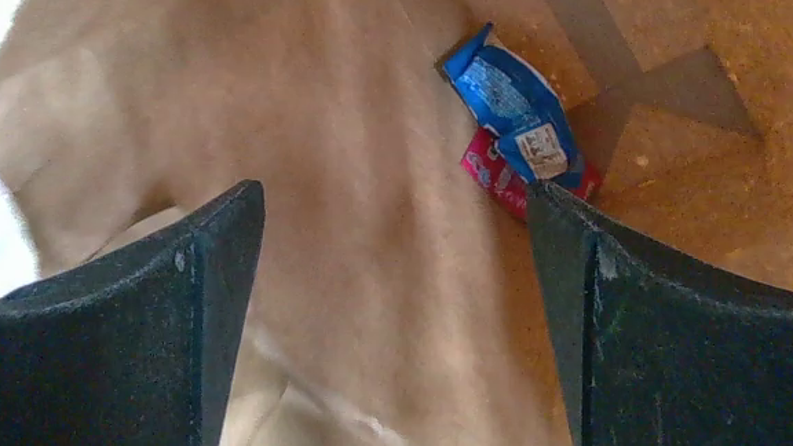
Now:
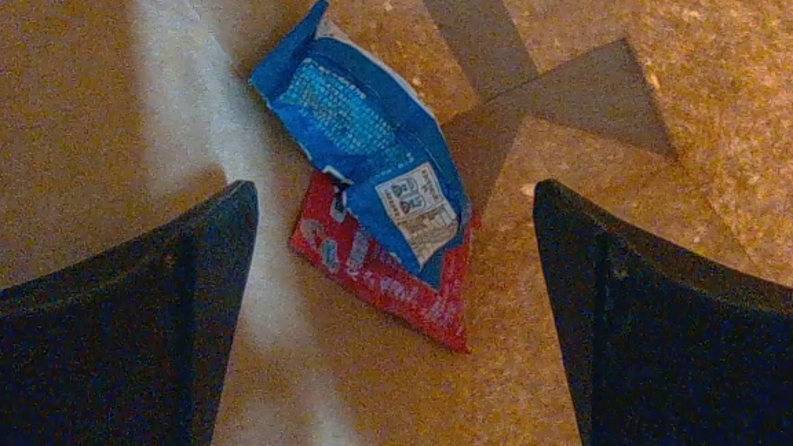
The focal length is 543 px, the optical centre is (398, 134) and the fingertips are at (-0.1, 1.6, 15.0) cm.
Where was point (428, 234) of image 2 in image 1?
[546, 167]
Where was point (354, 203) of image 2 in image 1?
[502, 147]
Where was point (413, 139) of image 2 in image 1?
[541, 109]
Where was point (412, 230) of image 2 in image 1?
[536, 164]
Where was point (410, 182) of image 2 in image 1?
[538, 135]
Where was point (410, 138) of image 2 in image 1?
[540, 109]
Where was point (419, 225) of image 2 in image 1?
[541, 161]
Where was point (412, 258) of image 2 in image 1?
[534, 179]
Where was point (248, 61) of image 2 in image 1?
[442, 57]
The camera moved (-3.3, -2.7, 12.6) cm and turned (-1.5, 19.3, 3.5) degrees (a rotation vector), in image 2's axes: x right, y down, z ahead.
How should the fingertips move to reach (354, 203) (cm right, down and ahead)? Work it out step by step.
Match in image 1: (502, 147)
Lens distortion: small
Corrected for the turn = (502, 147) rotated by (1.5, -19.3, -3.5) degrees = (318, 132)
Parallax in y = 132 - 203 = -71 px
Pixels from centre = 132 - 134 = -2 px
Depth = (focal length × move down - pixels from centre × move ahead) / parallax = (543 × (-2.7) - (-2) × 12.6) / (-71) = (-1466.1 - (-25.2)) / (-71) = -1440.9 / (-71) = 20.3 cm
Right of the camera = (x - centre x) × depth / focal length = (354 - 398) × 20.3 / 543 = -1.6 cm
Down from the camera = (y - centre y) × depth / focal length = (203 - 134) × 20.3 / 543 = 2.6 cm
From the fingertips = (right, down, depth) - fingertips = (-1.6, 2.6, 20.3) - (-0.1, 1.6, 15.0) = (-1.5, 1.0, 5.3) cm
Is that point where the fingertips would close? no
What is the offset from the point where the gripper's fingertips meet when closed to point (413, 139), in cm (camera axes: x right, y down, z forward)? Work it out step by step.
Match in image 1: (541, 109)
Lens distortion: small
Corrected for the turn = (541, 109) rotated by (1.5, -19.3, -3.5) degrees = (353, 93)
Parallax in x = 353 - 413 = -60 px
Pixels from centre = 353 - 398 = -45 px
Depth = (focal length × move right - pixels from centre × move ahead) / parallax = (543 × (-3.3) - (-45) × 12.6) / (-60) = (-1791.9 - (-567)) / (-60) = -1224.9 / (-60) = 20.4 cm
Right of the camera = (x - centre x) × depth / focal length = (413 - 398) × 20.4 / 543 = 0.6 cm
Down from the camera = (y - centre y) × depth / focal length = (139 - 134) × 20.4 / 543 = 0.2 cm
From the fingertips = (right, down, depth) - fingertips = (0.6, 0.2, 20.4) - (-0.1, 1.6, 15.0) = (0.7, -1.4, 5.4) cm
Is that point where the fingertips would close? no
